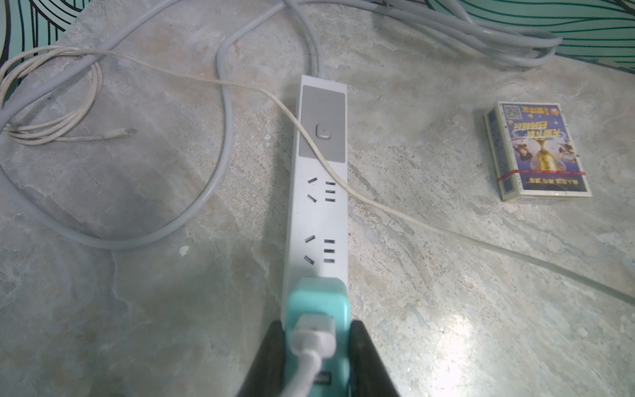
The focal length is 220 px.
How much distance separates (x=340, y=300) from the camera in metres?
0.087

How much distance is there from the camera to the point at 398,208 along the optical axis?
0.200 meters

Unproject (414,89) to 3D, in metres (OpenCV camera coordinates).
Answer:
(0.107, -0.112, 0.236)

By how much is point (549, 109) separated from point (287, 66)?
258 mm

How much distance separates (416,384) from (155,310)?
0.208 metres

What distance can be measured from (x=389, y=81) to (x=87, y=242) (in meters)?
0.318

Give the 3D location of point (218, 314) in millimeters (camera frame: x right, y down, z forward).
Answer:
(-75, 83, 177)

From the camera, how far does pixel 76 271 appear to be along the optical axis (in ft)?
0.610

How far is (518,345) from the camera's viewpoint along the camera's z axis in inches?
6.72

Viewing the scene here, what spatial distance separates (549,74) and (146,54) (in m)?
0.445

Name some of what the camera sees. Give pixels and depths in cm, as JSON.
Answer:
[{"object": "strip", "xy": [319, 212], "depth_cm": 16.7}, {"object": "charger", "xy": [318, 299], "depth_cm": 8.9}]

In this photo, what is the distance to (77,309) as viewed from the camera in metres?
0.178

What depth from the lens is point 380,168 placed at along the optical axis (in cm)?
21.1

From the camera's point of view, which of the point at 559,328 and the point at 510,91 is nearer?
the point at 559,328

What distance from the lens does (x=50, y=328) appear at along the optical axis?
0.174 meters

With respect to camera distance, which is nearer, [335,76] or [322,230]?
[322,230]

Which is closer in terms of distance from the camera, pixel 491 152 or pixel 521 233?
pixel 521 233

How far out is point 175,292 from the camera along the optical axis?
18.2 cm
